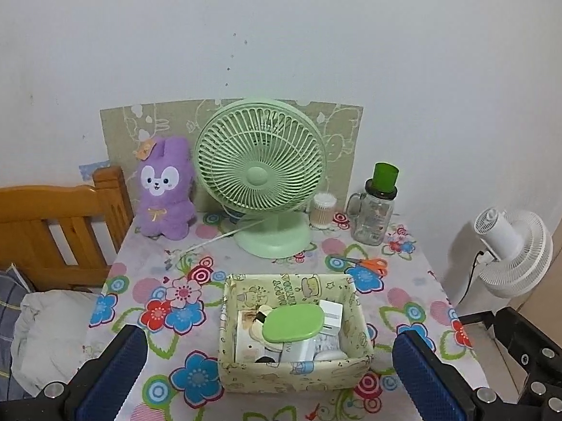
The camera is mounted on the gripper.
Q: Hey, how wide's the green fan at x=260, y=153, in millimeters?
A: Roughly 211 millimeters.
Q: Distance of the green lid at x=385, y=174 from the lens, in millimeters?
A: Roughly 559 millimeters.
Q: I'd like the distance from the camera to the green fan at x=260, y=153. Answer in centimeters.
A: Roughly 42.6 centimeters.
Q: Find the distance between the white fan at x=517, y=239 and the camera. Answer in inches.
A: Roughly 25.3 inches.
